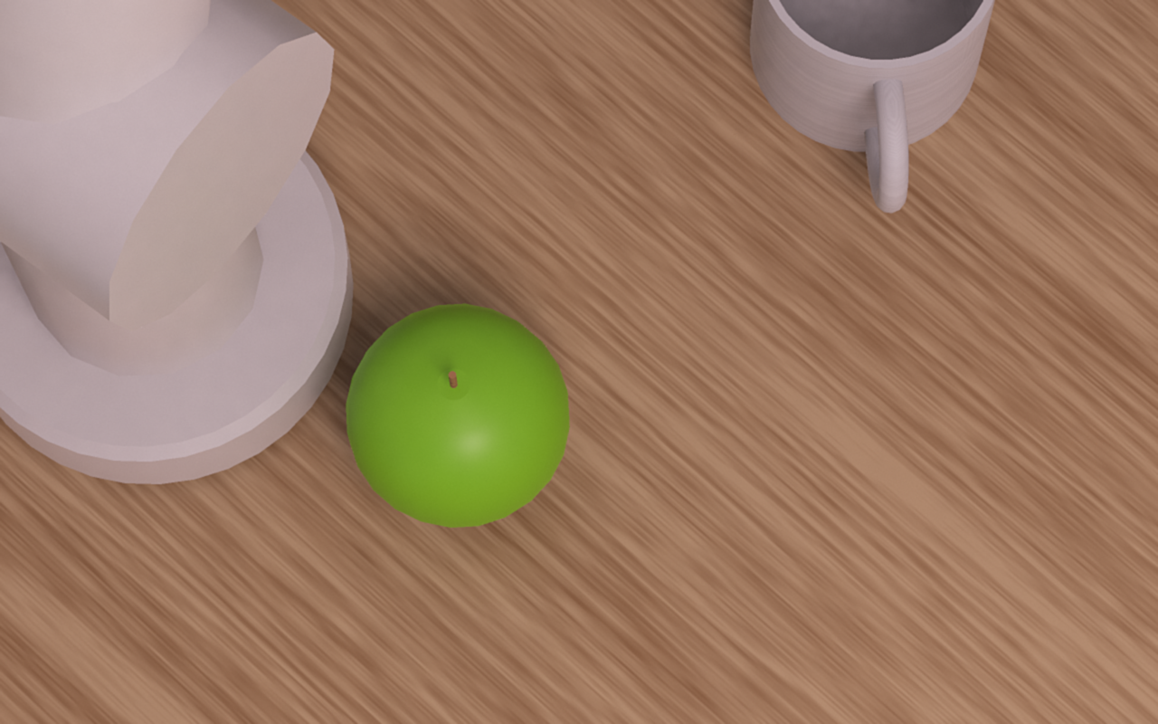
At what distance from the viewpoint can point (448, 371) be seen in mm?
1120

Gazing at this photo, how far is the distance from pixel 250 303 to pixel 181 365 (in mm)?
31

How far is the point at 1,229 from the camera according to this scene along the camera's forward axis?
0.991 m

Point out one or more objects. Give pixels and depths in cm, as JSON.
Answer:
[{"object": "mug", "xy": [868, 89], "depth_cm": 116.2}]

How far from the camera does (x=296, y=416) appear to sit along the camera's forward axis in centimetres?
117.8

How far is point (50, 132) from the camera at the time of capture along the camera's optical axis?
37.83 inches

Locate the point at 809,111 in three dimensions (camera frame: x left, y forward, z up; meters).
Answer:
(-0.080, 1.197, 0.086)

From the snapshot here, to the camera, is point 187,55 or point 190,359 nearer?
point 187,55

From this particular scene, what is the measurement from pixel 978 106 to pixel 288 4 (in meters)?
0.248

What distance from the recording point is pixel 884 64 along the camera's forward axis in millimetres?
1145

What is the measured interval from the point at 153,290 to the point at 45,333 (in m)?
0.164

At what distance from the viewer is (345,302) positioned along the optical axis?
1.173m

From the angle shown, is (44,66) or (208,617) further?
(208,617)

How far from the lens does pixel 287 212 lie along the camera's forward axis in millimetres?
1174

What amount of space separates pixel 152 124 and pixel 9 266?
230mm

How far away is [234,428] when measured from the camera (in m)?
1.152

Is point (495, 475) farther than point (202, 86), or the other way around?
point (495, 475)

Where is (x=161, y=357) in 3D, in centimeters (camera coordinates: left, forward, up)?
(13.7, 113.9, 0.2)
